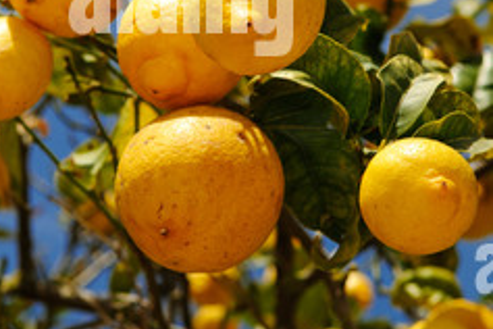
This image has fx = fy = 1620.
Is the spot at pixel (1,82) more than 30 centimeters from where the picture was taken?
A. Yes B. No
A. Yes
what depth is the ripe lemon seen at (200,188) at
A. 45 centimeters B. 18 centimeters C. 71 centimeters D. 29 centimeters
C. 71 centimeters
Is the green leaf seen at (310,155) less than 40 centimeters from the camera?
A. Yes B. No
B. No
